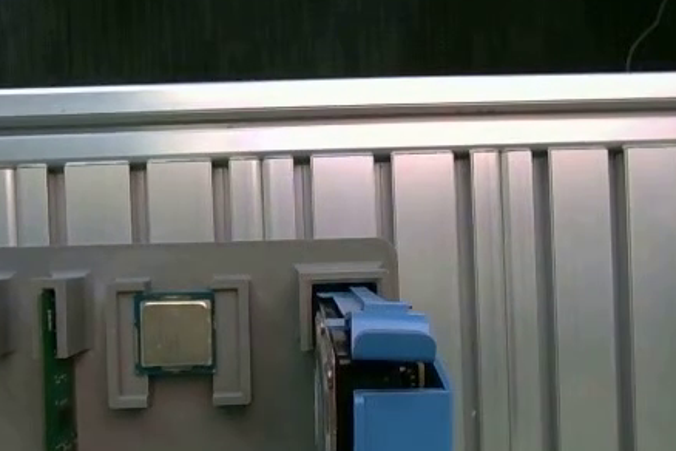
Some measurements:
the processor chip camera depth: 27.4 cm
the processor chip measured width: 3.4 cm
